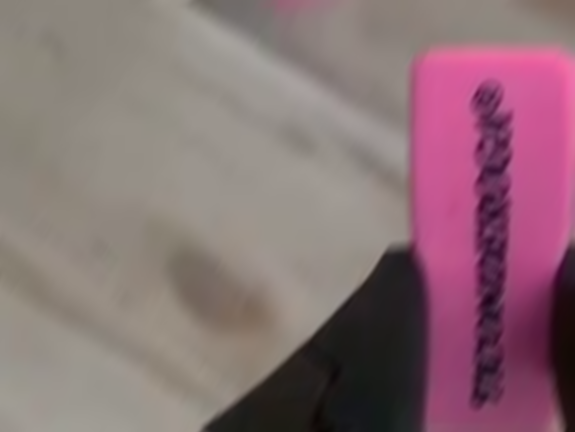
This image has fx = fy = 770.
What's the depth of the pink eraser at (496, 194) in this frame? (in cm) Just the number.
9.2
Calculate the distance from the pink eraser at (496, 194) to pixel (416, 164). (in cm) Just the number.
1.1
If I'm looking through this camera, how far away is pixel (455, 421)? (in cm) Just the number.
10.1
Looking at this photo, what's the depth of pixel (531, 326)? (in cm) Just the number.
9.6
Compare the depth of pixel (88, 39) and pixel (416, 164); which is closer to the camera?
pixel (416, 164)
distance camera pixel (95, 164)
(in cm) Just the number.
23.2
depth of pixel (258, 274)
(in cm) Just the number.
21.8
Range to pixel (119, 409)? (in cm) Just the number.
23.7
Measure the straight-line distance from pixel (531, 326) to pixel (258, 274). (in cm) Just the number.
12.8
